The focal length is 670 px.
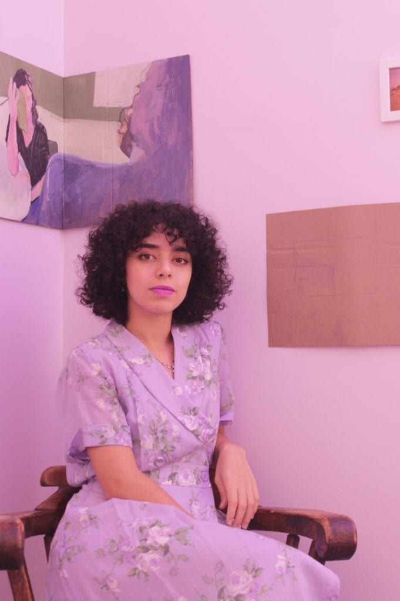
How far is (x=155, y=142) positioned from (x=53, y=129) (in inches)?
11.3

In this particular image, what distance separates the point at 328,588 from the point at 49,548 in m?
0.55

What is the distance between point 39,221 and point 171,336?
0.47 metres

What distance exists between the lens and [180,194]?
1.63m

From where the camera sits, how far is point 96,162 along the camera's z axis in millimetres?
1728

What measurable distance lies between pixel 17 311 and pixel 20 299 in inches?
1.2

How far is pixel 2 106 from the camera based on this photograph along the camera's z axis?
1563 mm

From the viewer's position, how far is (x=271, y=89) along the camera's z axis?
1.57 meters

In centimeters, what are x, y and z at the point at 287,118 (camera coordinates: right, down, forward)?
(20, -42, 155)

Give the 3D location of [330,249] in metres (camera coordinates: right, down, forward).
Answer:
(0.29, -0.11, 1.48)

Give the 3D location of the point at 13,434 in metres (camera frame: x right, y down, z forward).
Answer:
(-0.44, 0.31, 1.59)

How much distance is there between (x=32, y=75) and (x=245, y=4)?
1.80ft

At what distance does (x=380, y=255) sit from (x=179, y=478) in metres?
0.63

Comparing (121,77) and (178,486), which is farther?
(121,77)

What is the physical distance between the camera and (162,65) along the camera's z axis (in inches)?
65.6

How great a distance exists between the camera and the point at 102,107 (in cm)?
173

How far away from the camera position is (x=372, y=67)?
4.82 feet

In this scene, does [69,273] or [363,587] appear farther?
[69,273]

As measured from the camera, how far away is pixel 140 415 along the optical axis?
1.31 metres

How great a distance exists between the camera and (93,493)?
4.28 feet

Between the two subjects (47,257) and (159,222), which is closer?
(159,222)
